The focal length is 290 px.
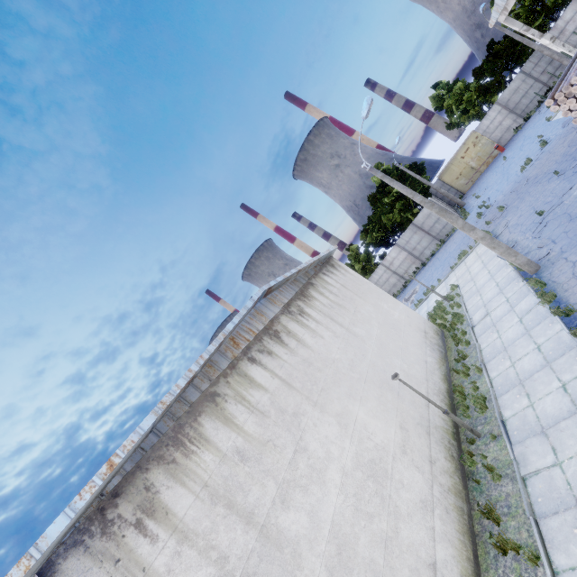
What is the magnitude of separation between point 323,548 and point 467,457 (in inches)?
234

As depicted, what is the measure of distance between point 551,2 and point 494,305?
37616 mm

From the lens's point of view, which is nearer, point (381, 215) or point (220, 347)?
point (220, 347)

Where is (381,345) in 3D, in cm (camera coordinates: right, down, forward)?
(411, 252, 1271)

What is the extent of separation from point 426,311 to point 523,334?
9327 millimetres

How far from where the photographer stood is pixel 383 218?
33.7 metres

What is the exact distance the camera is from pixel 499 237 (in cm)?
1827

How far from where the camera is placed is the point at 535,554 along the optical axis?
6.13 m

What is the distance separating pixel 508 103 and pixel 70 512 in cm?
4393

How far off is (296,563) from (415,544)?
320cm

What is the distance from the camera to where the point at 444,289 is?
21.1 metres

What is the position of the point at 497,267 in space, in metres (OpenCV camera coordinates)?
(11.57, -1.17, 16.00)

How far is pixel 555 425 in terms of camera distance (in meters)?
7.58

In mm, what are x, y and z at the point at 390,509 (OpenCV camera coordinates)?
(2541, 5496, 7164)

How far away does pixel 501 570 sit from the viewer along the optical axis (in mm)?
6625

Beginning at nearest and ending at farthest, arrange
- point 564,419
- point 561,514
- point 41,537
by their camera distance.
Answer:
point 41,537, point 561,514, point 564,419

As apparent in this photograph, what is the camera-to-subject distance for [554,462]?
703 cm

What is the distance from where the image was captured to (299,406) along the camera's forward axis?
8289 mm

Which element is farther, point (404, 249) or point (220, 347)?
point (404, 249)

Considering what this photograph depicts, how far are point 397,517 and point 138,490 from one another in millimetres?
6021

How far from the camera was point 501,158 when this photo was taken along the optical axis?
3016 centimetres

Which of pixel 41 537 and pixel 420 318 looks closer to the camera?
pixel 41 537

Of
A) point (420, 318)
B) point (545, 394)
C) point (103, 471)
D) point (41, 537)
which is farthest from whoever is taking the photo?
point (420, 318)
